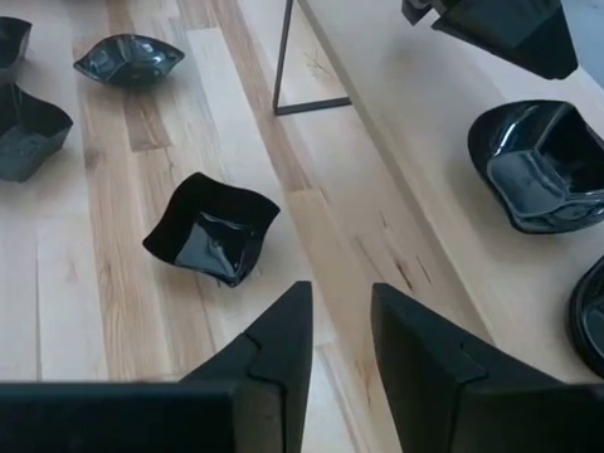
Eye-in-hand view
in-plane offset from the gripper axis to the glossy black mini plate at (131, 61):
192 millimetres left / 71 millimetres up
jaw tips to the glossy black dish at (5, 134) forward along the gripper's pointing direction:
288 millimetres
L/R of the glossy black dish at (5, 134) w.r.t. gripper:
left
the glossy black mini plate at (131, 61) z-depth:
428 millimetres
